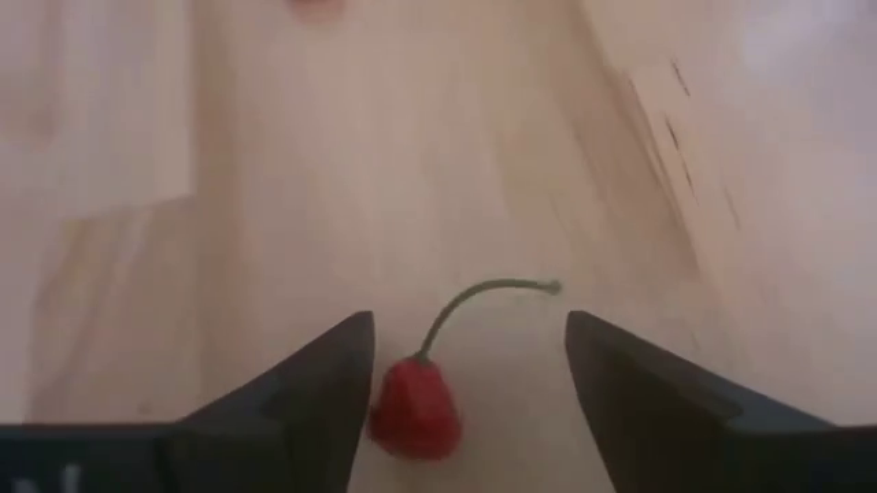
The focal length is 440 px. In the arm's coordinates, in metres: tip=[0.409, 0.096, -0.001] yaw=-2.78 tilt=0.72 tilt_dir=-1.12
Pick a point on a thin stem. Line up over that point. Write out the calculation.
Thin stem: at (550, 286)
Where the gripper would land: (477, 330)
Error right in the image ≈ 0.021 m
Error up in the image ≈ 0.012 m
Image right, in the arm's axes = (cos(yaw), sin(yaw)) = (cos(-2.78), sin(-2.78)) = (-0.935, -0.354)
Image up, in the arm's axes = (-sin(yaw), cos(yaw)) = (0.354, -0.935)
Move = error right × image right + error up × image up = 0.021 × (-0.935, -0.354) + 0.012 × (0.354, -0.935) = (-0.015, -0.019) m
Goal = tip + move = (0.409, 0.096) + (-0.015, -0.019) = (0.394, 0.077) m
Length of the move = √((-0.015)² + (-0.019)²) = 0.024 m
Lined up before moving (within 0.02 m)? 0.024 ≥ 0.02, so no
